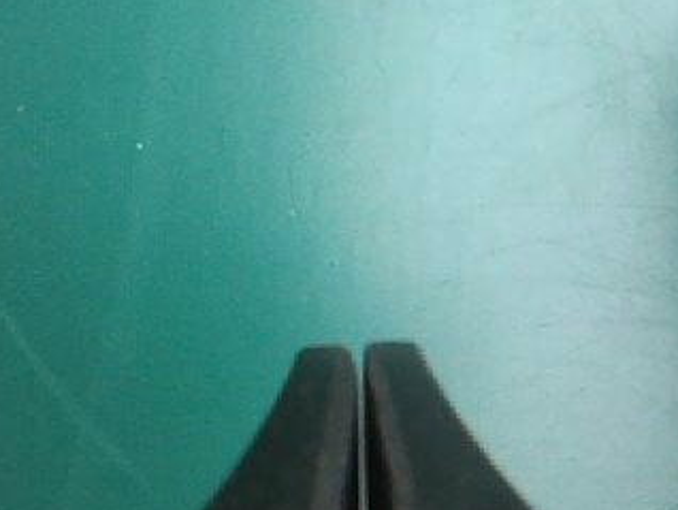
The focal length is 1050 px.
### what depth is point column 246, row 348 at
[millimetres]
It's 256 millimetres away.

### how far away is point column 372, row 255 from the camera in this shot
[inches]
Point column 372, row 255 sits about 10.1 inches away.

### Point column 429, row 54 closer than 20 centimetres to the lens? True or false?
false

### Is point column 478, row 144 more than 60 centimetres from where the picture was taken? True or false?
false

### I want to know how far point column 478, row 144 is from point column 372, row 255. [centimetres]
~3.8 centimetres

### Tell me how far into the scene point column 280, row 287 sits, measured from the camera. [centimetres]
Around 25.6 centimetres.

